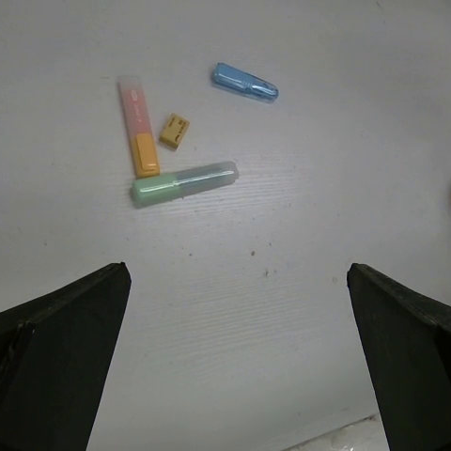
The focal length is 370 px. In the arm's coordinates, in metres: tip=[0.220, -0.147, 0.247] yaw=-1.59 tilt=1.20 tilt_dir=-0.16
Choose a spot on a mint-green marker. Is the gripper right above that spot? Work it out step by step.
Mint-green marker: at (154, 190)
Where the gripper would land: (163, 312)
Gap right in the image: about -0.019 m
Gap up in the image: about 0.119 m
Image right, in the arm's axes = (cos(yaw), sin(yaw)) = (cos(-1.59), sin(-1.59)) = (-0.019, -1.000)
Image up, in the arm's axes = (-sin(yaw), cos(yaw)) = (1.000, -0.019)
Move = gap right * image right + gap up * image up = -0.019 * (-0.019, -1.000) + 0.119 * (1.000, -0.019) = (0.119, 0.017) m
Target = tip + move = (0.220, -0.147) + (0.119, 0.017) = (0.339, -0.130) m
Length of the move = sqrt(0.119^2 + 0.017^2) = 0.120 m
Lined up (within 0.02 m)? 0.120 >= 0.02, so no
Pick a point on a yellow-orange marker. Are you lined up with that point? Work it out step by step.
Yellow-orange marker: at (132, 91)
Where the gripper would land: (163, 312)
Gap right in the image: about -0.051 m
Gap up in the image: about 0.229 m
Image right, in the arm's axes = (cos(yaw), sin(yaw)) = (cos(-1.59), sin(-1.59)) = (-0.019, -1.000)
Image up, in the arm's axes = (-sin(yaw), cos(yaw)) = (1.000, -0.019)
Move = gap right * image right + gap up * image up = -0.051 * (-0.019, -1.000) + 0.229 * (1.000, -0.019) = (0.230, 0.047) m
Target = tip + move = (0.220, -0.147) + (0.230, 0.047) = (0.450, -0.100) m
Length of the move = sqrt(0.230^2 + 0.047^2) = 0.235 m
Lined up (within 0.02 m)? 0.235 >= 0.02, so no
